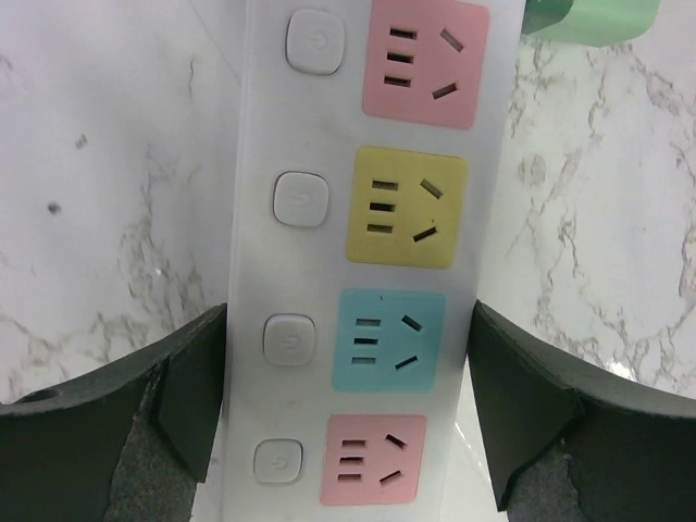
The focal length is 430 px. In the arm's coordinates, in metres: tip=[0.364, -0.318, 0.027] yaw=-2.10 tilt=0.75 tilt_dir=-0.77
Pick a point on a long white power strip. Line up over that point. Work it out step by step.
Long white power strip: at (375, 100)
Going straight down, the gripper lands at: (349, 316)
Error right in the image ≈ 0.003 m
Error up in the image ≈ 0.067 m
Image right, in the arm's axes = (cos(yaw), sin(yaw)) = (cos(-2.10), sin(-2.10)) = (-0.505, -0.863)
Image up, in the arm's axes = (-sin(yaw), cos(yaw)) = (0.863, -0.505)
Move = error right × image right + error up × image up = 0.003 × (-0.505, -0.863) + 0.067 × (0.863, -0.505) = (0.056, -0.036) m
Goal = tip + move = (0.364, -0.318) + (0.056, -0.036) = (0.420, -0.354) m
Length of the move = √(0.056² + (-0.036)²) = 0.067 m
Already lined up (within 0.02 m)? 0.067 ≥ 0.02, so no
